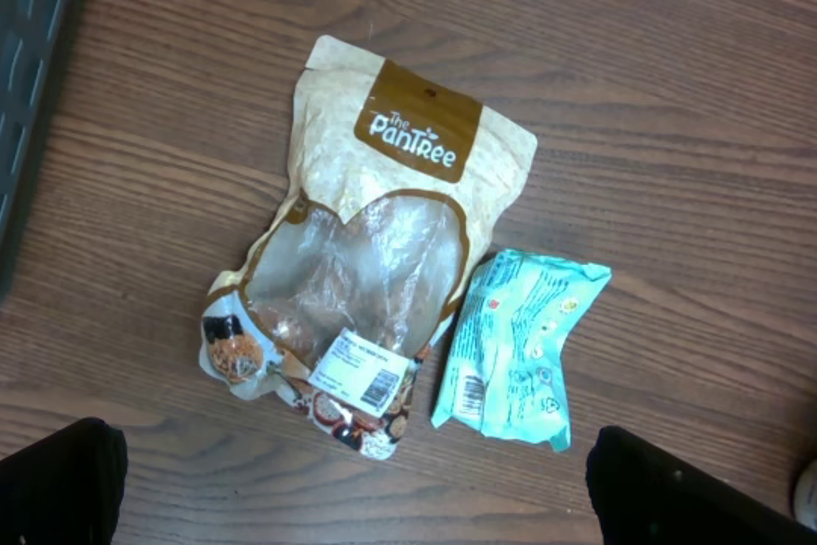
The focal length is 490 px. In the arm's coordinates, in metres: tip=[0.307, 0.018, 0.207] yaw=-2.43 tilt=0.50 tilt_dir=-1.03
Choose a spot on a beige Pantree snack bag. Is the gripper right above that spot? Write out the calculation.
Beige Pantree snack bag: at (326, 318)
Spot straight below the gripper: (319, 345)
Error right in the picture ≈ 0.003 m
Error up in the picture ≈ 0.014 m
Picture right, in the arm's axes = (cos(yaw), sin(yaw)) = (cos(-2.43), sin(-2.43)) = (-0.757, -0.653)
Picture up, in the arm's axes = (-sin(yaw), cos(yaw)) = (0.653, -0.757)
Move = error right × picture right + error up × picture up = 0.003 × (-0.757, -0.653) + 0.014 × (0.653, -0.757) = (0.007, -0.013) m
New position = tip + move = (0.307, 0.018) + (0.007, -0.013) = (0.314, 0.005) m
Length of the move = √(0.007² + (-0.013)²) = 0.015 m
Lined up (within 0.02 m)? 0.015 < 0.02, so yes
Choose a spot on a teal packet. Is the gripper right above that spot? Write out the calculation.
Teal packet: at (534, 292)
Spot straight below the gripper: (319, 345)
Error right in the picture ≈ 0.124 m
Error up in the picture ≈ 0.030 m
Picture right, in the arm's axes = (cos(yaw), sin(yaw)) = (cos(-2.43), sin(-2.43)) = (-0.757, -0.653)
Picture up, in the arm's axes = (-sin(yaw), cos(yaw)) = (0.653, -0.757)
Move = error right × picture right + error up × picture up = 0.124 × (-0.757, -0.653) + 0.030 × (0.653, -0.757) = (-0.074, -0.104) m
New position = tip + move = (0.307, 0.018) + (-0.074, -0.104) = (0.233, -0.086) m
Length of the move = √((-0.074)² + (-0.104)²) = 0.128 m
Lined up (within 0.02 m)? 0.128 ≥ 0.02, so no
